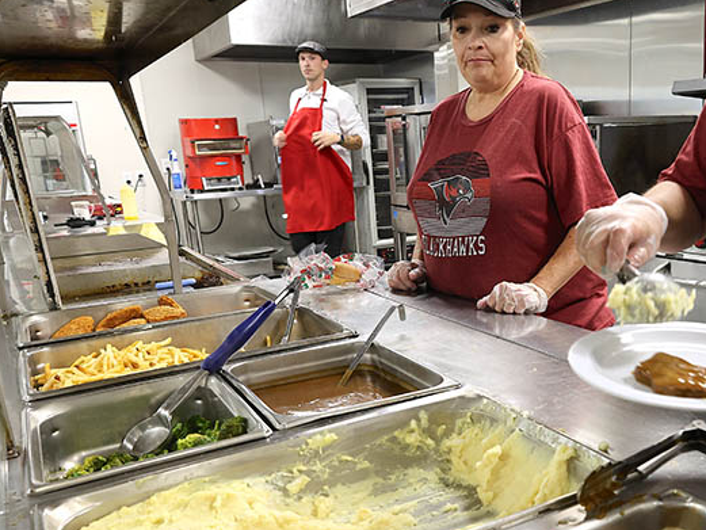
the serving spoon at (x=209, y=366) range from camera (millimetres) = 1078
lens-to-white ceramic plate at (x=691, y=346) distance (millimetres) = 821
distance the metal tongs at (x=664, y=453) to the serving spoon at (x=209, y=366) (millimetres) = 583
